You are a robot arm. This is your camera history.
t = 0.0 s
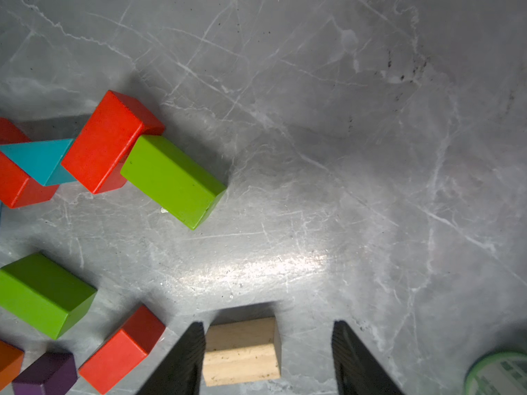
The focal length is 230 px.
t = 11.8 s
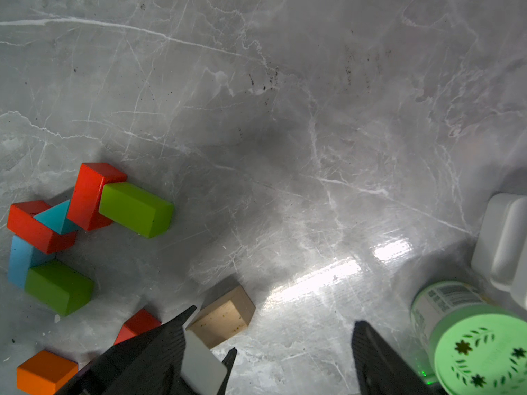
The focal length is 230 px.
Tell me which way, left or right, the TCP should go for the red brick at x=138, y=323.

Left.

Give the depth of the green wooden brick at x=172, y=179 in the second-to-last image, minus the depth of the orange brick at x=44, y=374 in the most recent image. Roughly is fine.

-6 inches.

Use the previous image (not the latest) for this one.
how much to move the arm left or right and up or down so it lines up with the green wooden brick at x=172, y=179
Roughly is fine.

Left 2 inches, up 1 inch.

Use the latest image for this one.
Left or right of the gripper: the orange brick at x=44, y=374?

Left.

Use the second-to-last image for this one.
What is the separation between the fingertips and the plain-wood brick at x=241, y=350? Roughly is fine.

4 inches.

